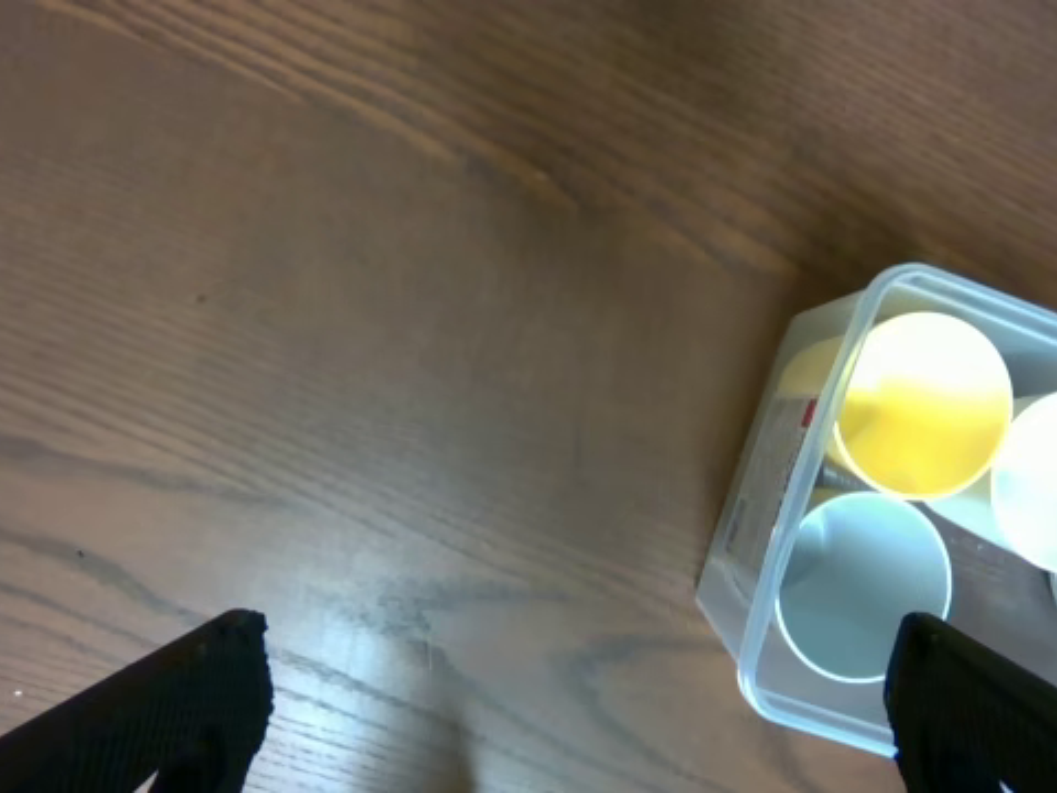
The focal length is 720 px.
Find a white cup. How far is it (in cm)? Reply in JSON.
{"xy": [868, 560], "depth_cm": 31.0}
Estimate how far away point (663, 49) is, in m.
0.355
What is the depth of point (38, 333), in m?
0.322
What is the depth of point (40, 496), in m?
0.326
